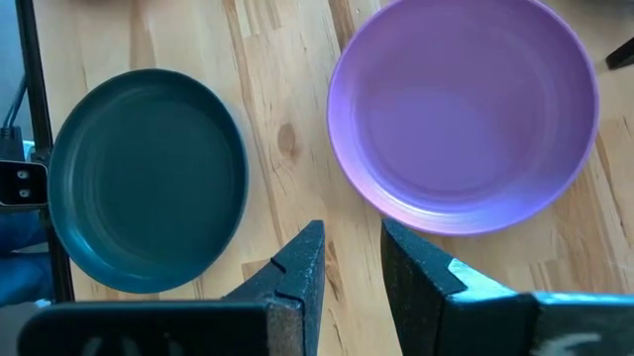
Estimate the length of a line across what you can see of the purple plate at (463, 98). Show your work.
True size ≈ 19.5 cm
Opposite edges: (328, 117), (597, 117)
Size in the image = 597 - 328 = 269 px
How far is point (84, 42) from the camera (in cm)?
33.8
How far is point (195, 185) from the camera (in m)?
0.297
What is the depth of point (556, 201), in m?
0.252
